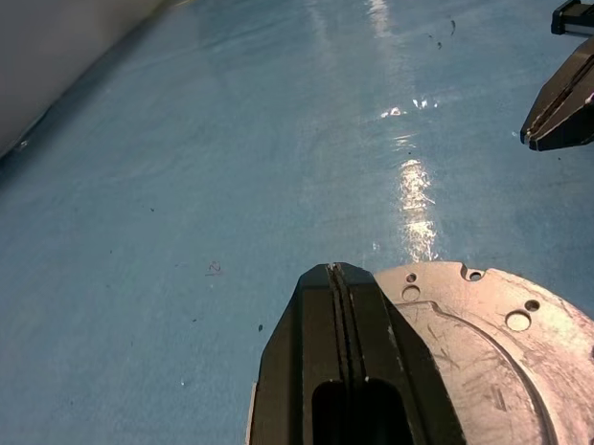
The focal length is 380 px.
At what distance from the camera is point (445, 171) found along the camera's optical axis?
21.8 cm

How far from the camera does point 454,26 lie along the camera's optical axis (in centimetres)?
31.0

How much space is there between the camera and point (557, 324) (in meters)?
0.09

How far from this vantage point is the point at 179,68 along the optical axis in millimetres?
444

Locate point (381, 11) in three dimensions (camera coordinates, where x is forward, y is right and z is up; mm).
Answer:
(368, 83, 206)

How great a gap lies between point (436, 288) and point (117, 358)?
0.18 m

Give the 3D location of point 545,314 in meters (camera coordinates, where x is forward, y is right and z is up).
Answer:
(0.097, 0.064, -0.024)

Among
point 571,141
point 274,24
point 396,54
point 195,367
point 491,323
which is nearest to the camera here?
point 491,323

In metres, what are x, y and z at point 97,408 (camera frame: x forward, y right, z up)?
(0.189, -0.101, -0.095)

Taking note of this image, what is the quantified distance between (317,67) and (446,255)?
0.22 meters

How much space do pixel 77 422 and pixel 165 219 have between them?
133 millimetres

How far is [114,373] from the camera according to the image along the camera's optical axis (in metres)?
0.20

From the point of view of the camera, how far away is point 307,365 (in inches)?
2.46

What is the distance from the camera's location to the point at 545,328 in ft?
0.31

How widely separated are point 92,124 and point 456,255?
41.3cm

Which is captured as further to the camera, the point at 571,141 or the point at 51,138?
the point at 51,138

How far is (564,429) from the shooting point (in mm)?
77

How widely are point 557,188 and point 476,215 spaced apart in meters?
0.04

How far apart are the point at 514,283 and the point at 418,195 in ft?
0.37

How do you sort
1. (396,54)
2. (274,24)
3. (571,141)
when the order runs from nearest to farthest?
1. (571,141)
2. (396,54)
3. (274,24)

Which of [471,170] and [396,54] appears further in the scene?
[396,54]

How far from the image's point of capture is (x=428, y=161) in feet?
0.74

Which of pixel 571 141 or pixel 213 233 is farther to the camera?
pixel 213 233
